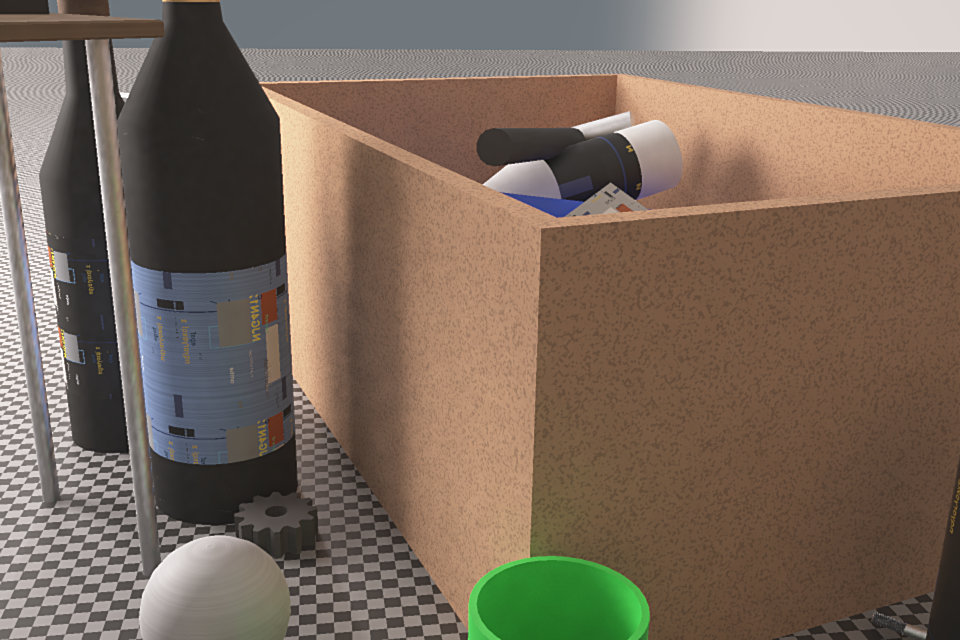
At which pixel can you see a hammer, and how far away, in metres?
[542,140], 0.732 metres

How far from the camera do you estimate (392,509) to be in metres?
0.59

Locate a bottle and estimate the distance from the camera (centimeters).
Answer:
(209, 270), 54.2 centimeters

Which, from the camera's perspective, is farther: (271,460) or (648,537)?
(271,460)

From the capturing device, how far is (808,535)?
0.48m

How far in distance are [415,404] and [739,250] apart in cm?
20.0

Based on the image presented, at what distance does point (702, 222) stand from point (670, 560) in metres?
0.16

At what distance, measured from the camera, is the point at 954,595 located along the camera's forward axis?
43.1cm

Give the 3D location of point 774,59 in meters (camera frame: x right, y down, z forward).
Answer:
(1.366, -1.209, 4.619)

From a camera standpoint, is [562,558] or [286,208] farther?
[286,208]

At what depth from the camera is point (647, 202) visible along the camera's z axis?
100.4 centimetres

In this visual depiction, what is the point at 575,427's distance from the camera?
40.6 cm

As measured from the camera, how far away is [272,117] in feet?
1.81

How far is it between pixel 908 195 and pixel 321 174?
0.37 meters

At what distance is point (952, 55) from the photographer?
5.11 metres

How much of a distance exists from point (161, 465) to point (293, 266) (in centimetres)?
22.3

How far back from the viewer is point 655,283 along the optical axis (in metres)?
0.40

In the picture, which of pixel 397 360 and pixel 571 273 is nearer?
pixel 571 273

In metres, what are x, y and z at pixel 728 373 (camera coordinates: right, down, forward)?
(0.107, 0.023, 0.430)
